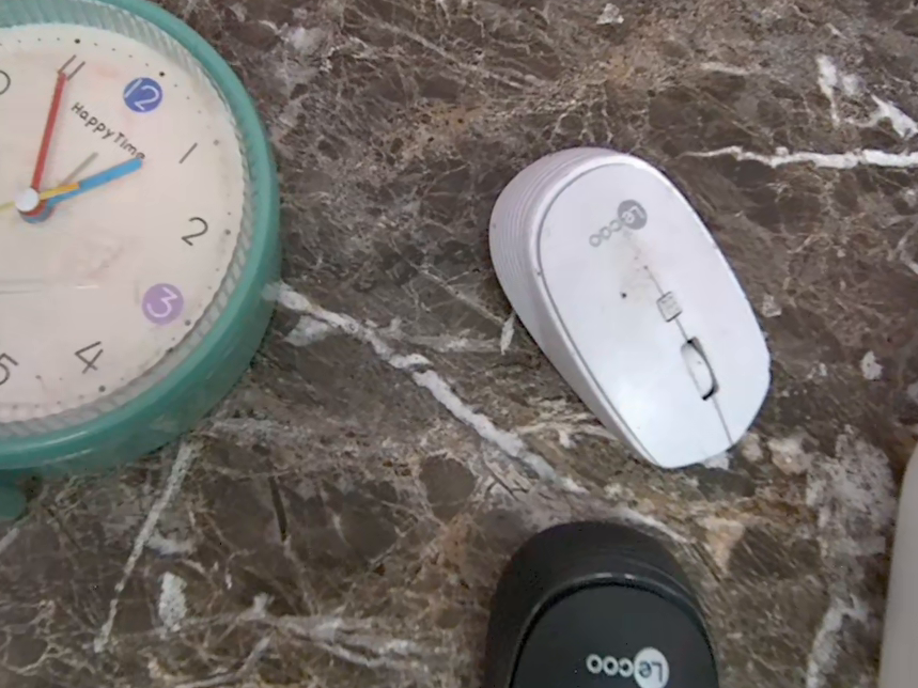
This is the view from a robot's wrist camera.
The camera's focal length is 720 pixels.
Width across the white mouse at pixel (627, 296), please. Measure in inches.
That'd be about 2 inches.
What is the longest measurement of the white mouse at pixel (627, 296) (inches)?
I'd guess 4 inches.
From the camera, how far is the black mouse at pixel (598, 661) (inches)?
7 inches from the camera.
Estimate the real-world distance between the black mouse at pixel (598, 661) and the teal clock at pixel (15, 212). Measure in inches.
Looks like 7 inches.
